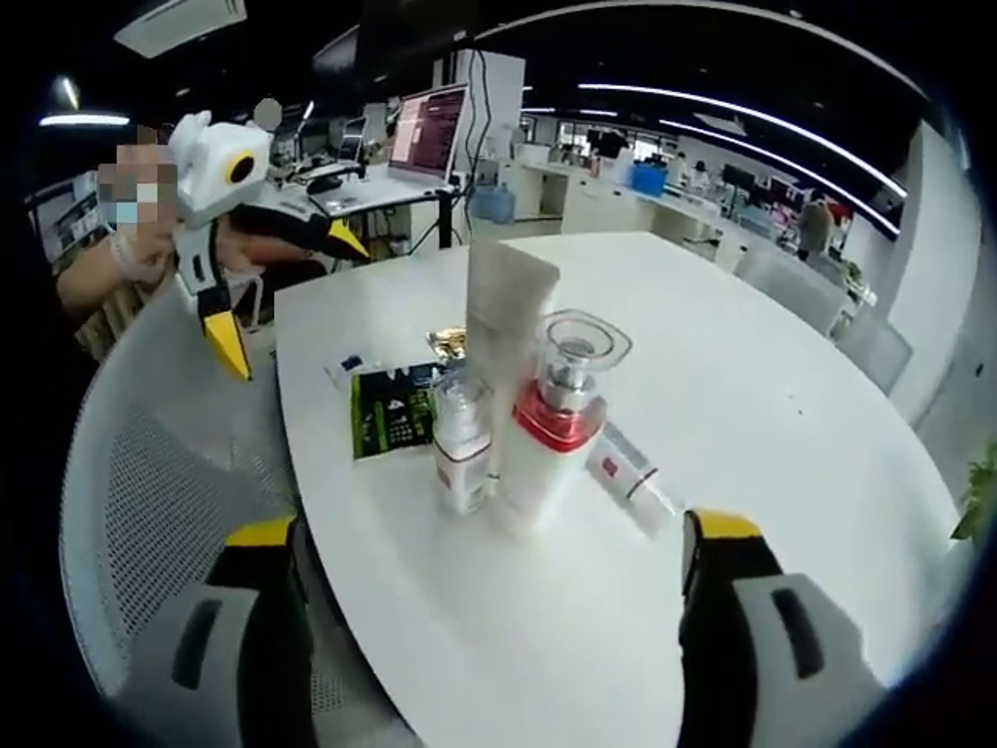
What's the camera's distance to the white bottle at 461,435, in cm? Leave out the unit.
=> 16.9
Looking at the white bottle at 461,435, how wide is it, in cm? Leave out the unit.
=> 3.1
